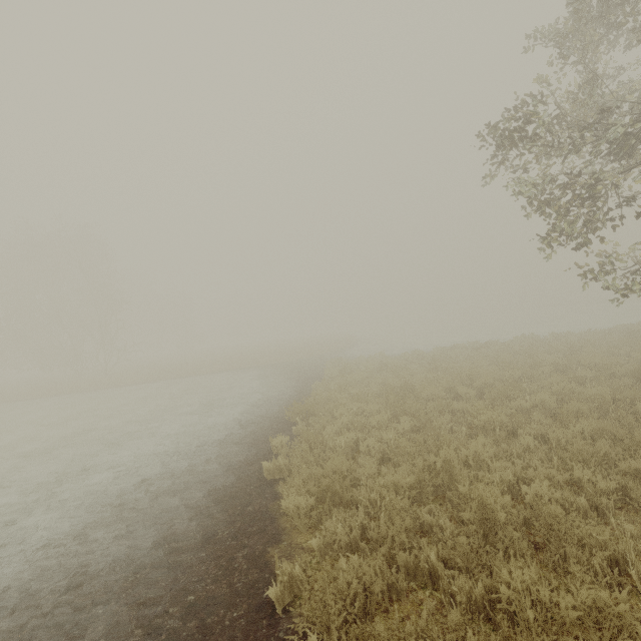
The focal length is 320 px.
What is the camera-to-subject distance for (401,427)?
7273 mm

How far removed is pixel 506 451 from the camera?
5867 mm

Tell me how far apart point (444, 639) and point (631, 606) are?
1.77 meters

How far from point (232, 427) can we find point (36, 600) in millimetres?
6444

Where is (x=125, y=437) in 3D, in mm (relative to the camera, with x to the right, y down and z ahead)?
(-6814, 4081, 11211)

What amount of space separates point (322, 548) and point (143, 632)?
6.74 feet

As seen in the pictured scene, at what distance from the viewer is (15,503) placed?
23.3ft

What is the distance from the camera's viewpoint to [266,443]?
8539 millimetres

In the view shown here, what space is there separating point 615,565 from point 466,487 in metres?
1.48

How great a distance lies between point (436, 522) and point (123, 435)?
37.3 feet

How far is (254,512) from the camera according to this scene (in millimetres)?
5355

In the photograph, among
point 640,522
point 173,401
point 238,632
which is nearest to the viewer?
point 238,632

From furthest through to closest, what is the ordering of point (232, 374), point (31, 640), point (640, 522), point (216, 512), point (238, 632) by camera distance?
point (232, 374) > point (216, 512) > point (640, 522) > point (31, 640) > point (238, 632)

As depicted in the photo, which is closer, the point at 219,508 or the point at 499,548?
the point at 499,548

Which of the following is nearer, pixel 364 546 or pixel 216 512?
pixel 364 546

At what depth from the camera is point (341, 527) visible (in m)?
4.09

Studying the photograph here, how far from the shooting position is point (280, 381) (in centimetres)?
1820

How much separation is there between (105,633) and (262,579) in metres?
1.70

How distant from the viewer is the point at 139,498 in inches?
255

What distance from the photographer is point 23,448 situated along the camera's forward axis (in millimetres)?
11773

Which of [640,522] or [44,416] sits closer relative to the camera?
[640,522]
